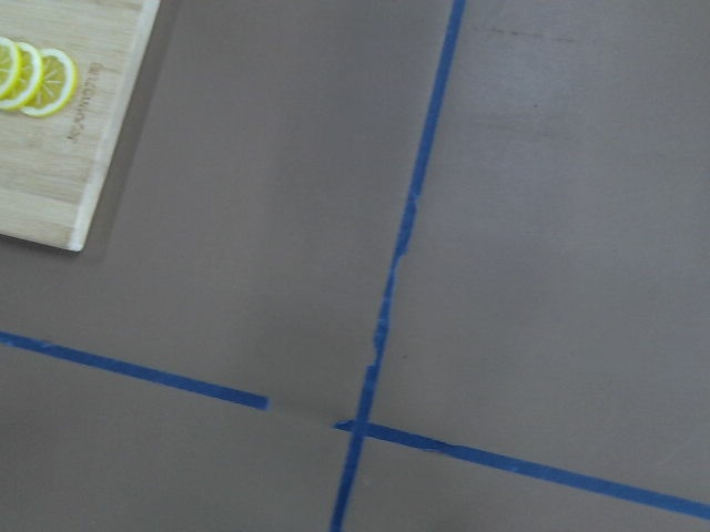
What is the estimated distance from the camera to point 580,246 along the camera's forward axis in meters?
0.378

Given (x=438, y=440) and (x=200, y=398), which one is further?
(x=200, y=398)

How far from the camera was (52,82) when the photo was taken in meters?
0.423

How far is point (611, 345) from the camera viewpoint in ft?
1.199

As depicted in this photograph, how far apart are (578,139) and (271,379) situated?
0.972ft

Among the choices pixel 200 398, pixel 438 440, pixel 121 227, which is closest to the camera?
pixel 438 440

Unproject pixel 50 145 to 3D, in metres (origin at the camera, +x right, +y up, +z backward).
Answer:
(-0.251, 0.098, -0.420)

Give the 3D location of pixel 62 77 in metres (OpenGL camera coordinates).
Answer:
(-0.243, 0.155, -0.424)

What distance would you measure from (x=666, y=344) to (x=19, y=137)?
1.732 ft

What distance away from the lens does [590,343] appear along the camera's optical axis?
36.7cm

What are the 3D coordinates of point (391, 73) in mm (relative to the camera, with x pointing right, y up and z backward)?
(28, 155, -415)

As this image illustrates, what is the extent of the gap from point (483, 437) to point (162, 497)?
0.242 meters

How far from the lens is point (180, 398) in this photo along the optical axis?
394mm

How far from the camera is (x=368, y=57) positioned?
42.0 centimetres

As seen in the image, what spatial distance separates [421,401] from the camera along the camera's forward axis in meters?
0.374

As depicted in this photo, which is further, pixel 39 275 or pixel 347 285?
pixel 39 275

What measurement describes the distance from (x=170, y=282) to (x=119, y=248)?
0.053 m

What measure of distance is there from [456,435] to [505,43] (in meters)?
0.305

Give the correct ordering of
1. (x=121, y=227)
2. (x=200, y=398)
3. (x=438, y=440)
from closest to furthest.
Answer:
(x=438, y=440) → (x=200, y=398) → (x=121, y=227)

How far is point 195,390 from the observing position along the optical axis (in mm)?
393

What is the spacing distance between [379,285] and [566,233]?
143 mm

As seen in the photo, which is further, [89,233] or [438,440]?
[89,233]

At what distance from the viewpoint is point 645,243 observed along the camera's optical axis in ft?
1.224
